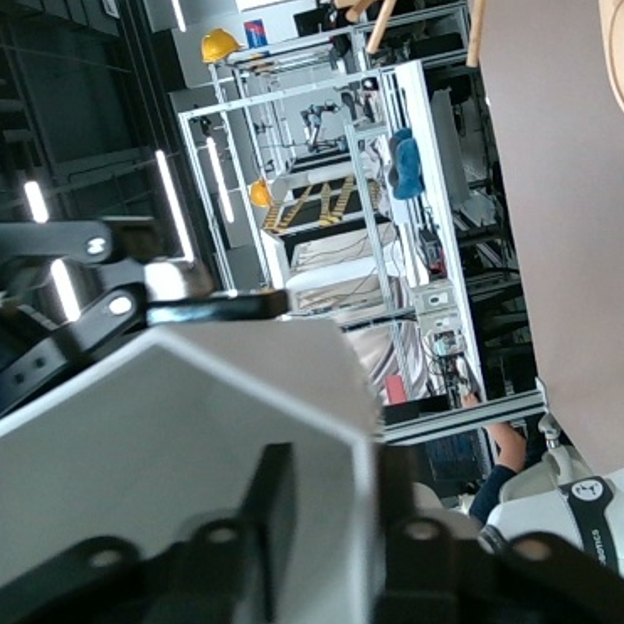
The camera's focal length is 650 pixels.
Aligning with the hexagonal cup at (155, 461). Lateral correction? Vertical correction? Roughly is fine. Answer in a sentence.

Move 47 millimeters left and 3 millimeters up.

